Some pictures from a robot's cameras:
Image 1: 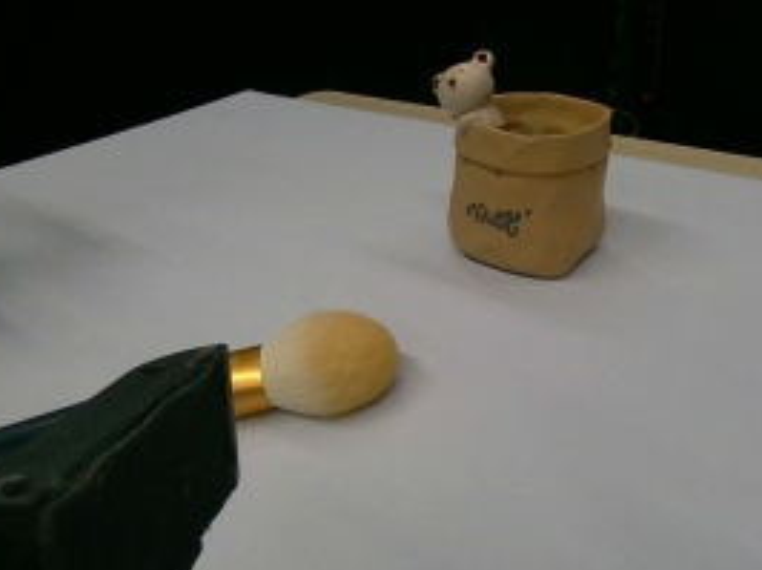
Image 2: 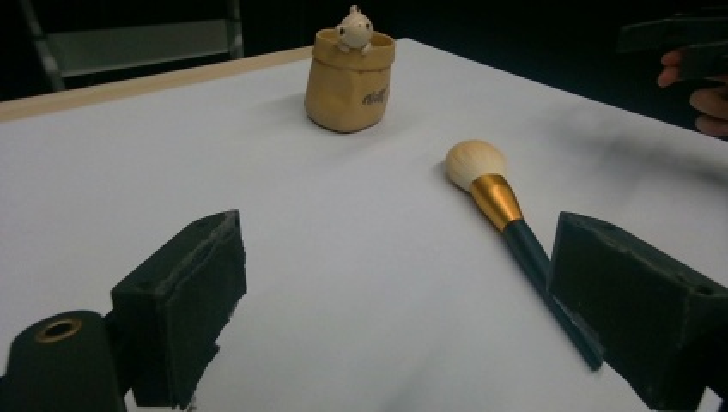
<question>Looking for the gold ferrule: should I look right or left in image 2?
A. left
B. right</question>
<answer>B</answer>
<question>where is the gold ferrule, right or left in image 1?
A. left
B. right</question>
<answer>A</answer>
